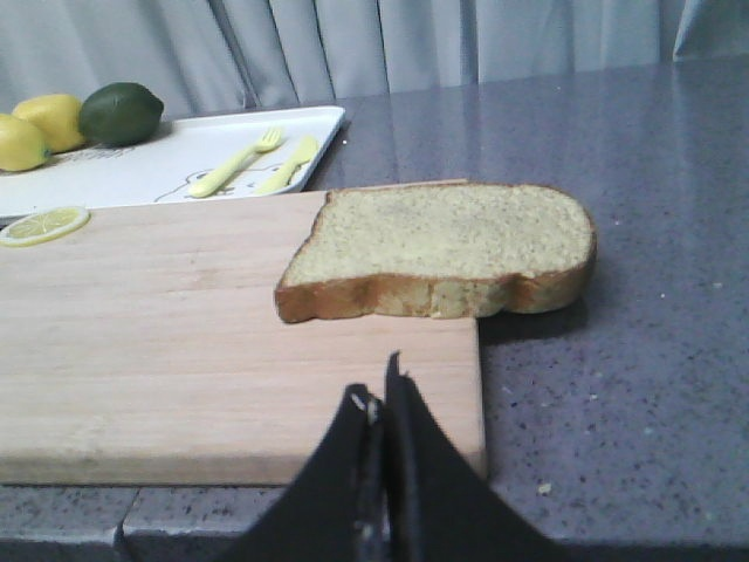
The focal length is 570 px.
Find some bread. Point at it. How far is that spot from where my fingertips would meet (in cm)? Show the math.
Where the fingertips would meet: at (382, 424), depth: about 11.7 cm
Bread: at (438, 251), depth: about 26.9 cm
Forward = object depth - fingertip depth = 26.9 - 11.7 = 15.2 cm
Right of the fingertips: about 2.7 cm
Down from the fingertips: about -4.0 cm
Distance = sqrt(forward^2 + right^2 + down^2) = sqrt(15.2^2 + 2.7^2 + (-4.0)^2) = 15.9 cm
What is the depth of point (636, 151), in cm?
42.8
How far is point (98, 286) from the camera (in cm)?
31.6
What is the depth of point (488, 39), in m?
0.672
